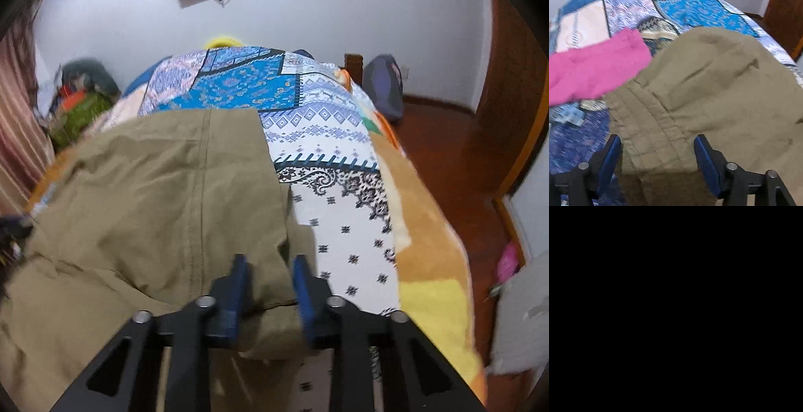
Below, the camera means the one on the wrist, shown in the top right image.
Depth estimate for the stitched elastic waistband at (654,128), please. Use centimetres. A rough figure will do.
13 centimetres
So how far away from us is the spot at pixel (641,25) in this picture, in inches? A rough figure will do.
13 inches
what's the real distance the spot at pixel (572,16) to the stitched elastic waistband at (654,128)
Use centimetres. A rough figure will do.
49 centimetres
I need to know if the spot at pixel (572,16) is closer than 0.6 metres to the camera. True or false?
true
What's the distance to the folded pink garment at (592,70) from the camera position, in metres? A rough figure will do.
0.27 metres
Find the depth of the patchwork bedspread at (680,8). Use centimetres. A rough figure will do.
39 centimetres
